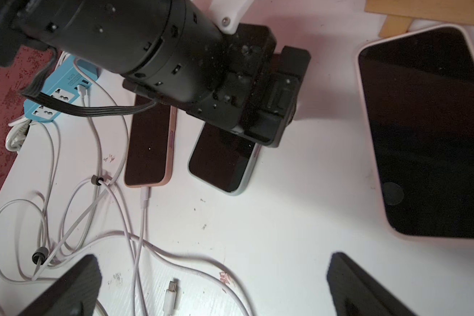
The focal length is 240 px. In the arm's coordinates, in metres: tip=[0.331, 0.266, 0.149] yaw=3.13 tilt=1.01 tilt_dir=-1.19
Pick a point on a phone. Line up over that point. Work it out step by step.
Phone: pixel (223, 157)
Going straight down, the gripper lands at: (297, 261)
Gap right in the image ≈ -0.062 m
Gap up in the image ≈ 0.092 m
Image right, in the arm's axes = (cos(yaw), sin(yaw)) = (cos(3.13), sin(3.13)) = (-1.000, 0.012)
Image up, in the arm's axes = (-sin(yaw), cos(yaw)) = (-0.012, -1.000)
Move = gap right × image right + gap up × image up = -0.062 × (-1.000, 0.012) + 0.092 × (-0.012, -1.000) = (0.061, -0.093) m
Goal = tip + move = (0.331, 0.266) + (0.061, -0.093) = (0.392, 0.173) m
Length of the move = √(0.061² + (-0.093)²) = 0.111 m
Lined up before moving (within 0.02 m)? 0.111 ≥ 0.02, so no
